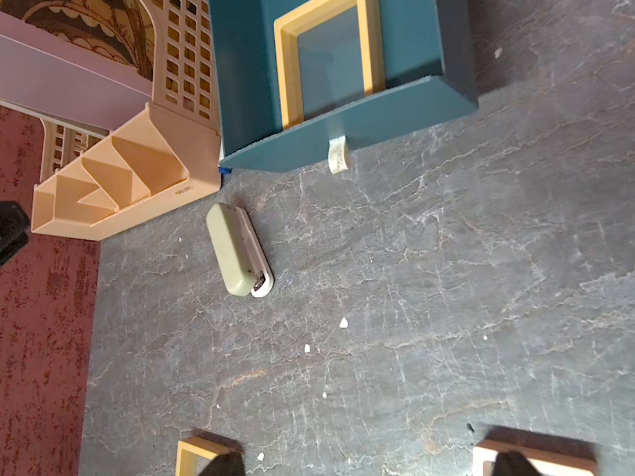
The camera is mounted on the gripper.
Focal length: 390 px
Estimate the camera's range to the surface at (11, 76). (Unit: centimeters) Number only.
40.7
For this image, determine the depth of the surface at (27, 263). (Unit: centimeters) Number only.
68.2
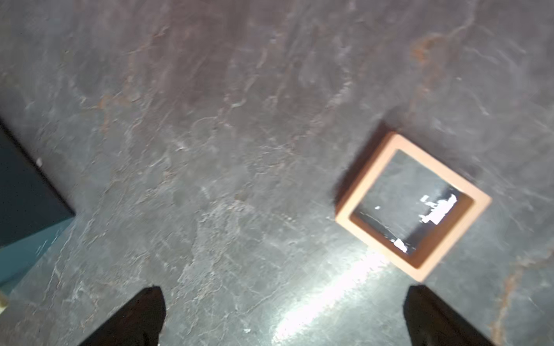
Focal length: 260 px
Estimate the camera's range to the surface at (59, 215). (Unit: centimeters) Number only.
24.6
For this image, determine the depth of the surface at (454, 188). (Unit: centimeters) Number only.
18.3
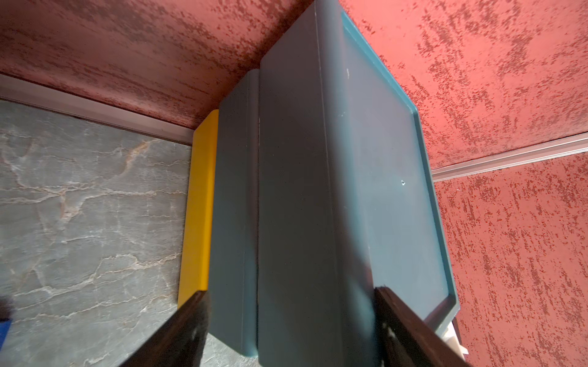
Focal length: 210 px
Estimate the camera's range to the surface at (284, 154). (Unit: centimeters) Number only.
13.2
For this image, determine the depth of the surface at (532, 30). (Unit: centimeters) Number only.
18.5
